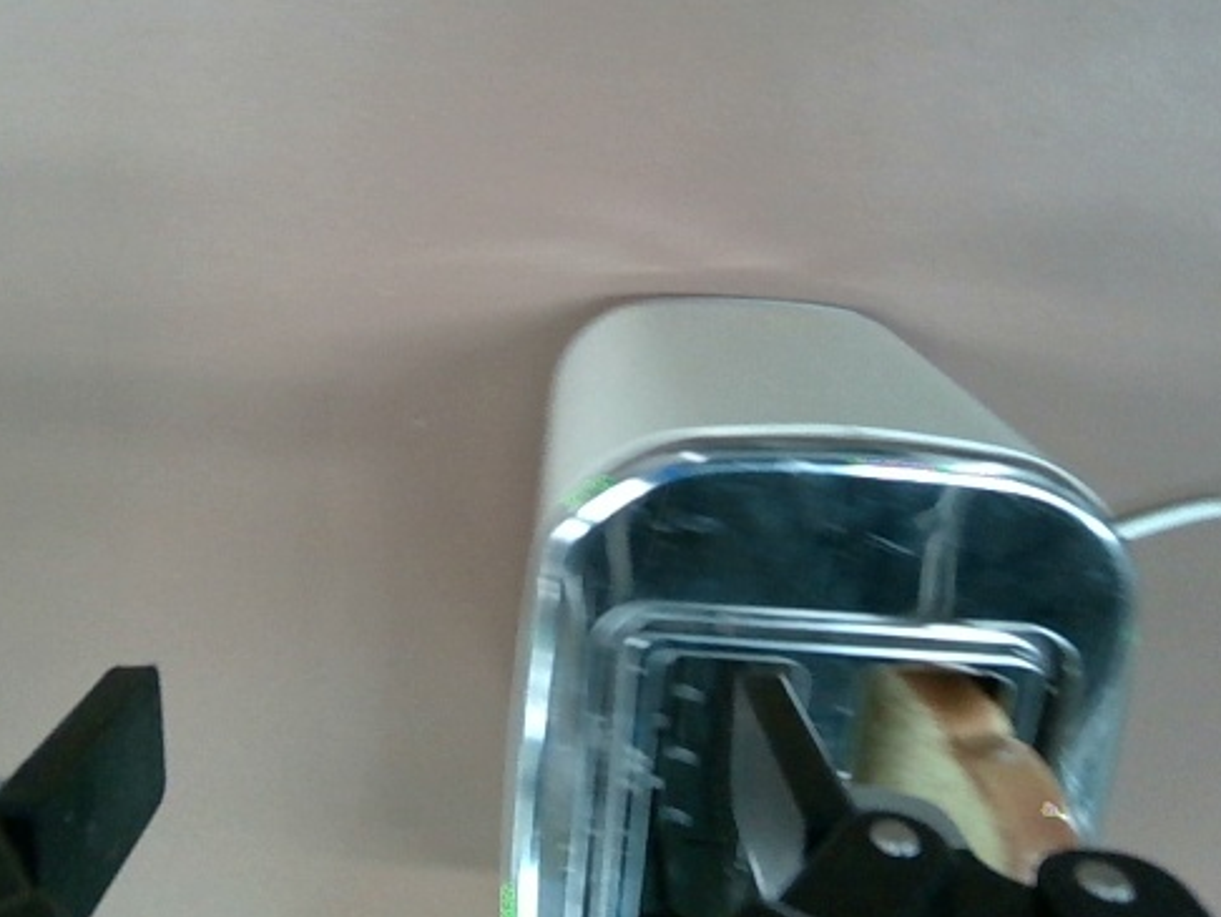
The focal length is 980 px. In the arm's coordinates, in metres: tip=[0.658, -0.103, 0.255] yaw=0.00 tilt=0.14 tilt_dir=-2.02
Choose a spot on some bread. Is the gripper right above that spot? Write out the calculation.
Bread: at (955, 752)
Spot straight below the gripper: (524, 339)
Error right in the image: about 0.113 m
Error up in the image: about -0.057 m
Image right, in the arm's axes = (cos(yaw), sin(yaw)) = (cos(0.00), sin(0.00)) = (1.000, 0.000)
Image up, in the arm's axes = (-sin(yaw), cos(yaw)) = (0.000, 1.000)
Move = error right * image right + error up * image up = 0.113 * (1.000, 0.000) + (-0.057) * (0.000, 1.000) = (0.113, -0.057) m
Target = tip + move = (0.658, -0.103) + (0.113, -0.057) = (0.771, -0.160) m
Length of the move = sqrt(0.113^2 + (-0.057)^2) = 0.127 m
Lined up (within 0.02 m)? 0.127 >= 0.02, so no
